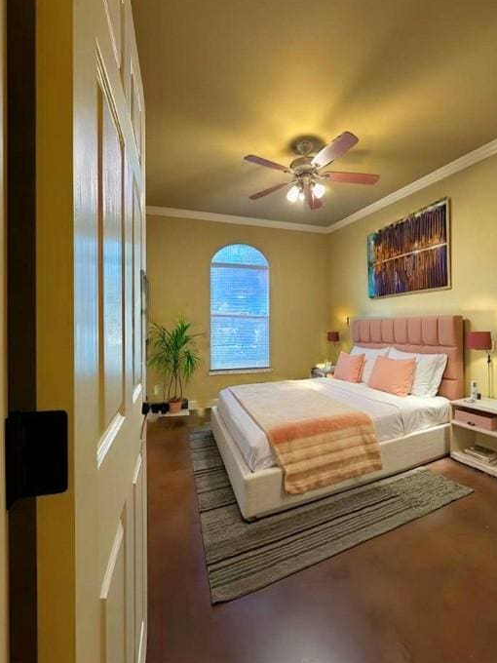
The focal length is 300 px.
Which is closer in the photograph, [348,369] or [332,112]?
[332,112]

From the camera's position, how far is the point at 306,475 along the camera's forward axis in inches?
83.2

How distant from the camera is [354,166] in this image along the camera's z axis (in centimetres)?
317

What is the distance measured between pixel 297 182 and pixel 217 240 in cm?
213

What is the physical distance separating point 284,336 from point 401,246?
2236mm

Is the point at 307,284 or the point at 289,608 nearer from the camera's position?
the point at 289,608

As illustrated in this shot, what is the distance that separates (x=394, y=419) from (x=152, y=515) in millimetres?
2013

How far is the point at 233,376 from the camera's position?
192 inches

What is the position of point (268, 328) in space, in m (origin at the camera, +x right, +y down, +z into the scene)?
(0.34, -0.07, 5.06)

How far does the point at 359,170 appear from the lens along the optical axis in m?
3.25

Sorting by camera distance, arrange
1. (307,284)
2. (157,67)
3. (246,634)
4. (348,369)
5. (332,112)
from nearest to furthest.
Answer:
(246,634), (157,67), (332,112), (348,369), (307,284)

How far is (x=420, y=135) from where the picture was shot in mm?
2617

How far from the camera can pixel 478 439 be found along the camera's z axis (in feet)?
9.61

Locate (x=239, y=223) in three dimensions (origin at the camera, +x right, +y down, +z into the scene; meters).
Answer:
(-0.14, -1.73, 4.80)

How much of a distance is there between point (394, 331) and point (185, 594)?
11.2ft

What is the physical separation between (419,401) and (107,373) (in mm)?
3059

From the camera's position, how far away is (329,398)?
2.88 meters

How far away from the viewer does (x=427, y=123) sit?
2.45 m

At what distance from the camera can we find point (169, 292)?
179 inches

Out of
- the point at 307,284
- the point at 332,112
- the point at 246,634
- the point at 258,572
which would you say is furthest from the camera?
the point at 307,284

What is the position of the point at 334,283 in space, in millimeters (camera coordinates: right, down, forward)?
(1523, -861, 5282)

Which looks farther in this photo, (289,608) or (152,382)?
(152,382)

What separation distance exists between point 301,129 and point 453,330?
2.43 meters
